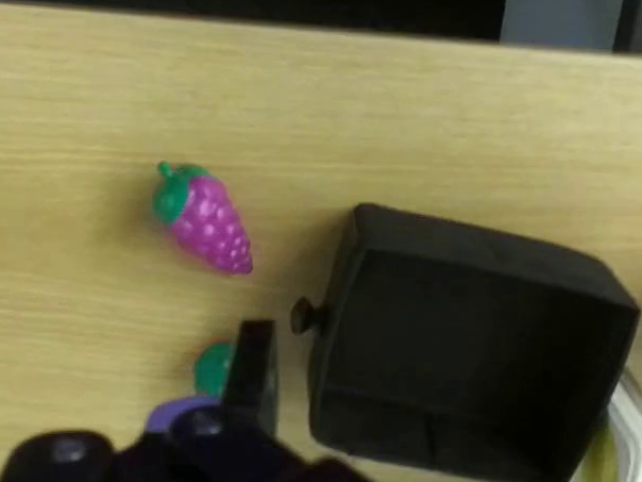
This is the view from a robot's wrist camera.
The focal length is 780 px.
The range from the camera to the black box at pixel x=491, y=251 is 17.3 in.
The surface at x=238, y=3 appears at a camera distance of 48.9 in.
The depth of the surface at x=48, y=298 is 20.1 in.
The surface at x=623, y=471 lies at roughly 17.4 in from the camera.
The distance from the camera to the surface at x=368, y=326 comes out to 19.8 in.
The distance between the lens and the surface at x=359, y=406 is 19.9 in.
The depth of the surface at x=561, y=420 is 19.3 in.
The distance between the lens and the surface at x=469, y=172 is 18.4 in.
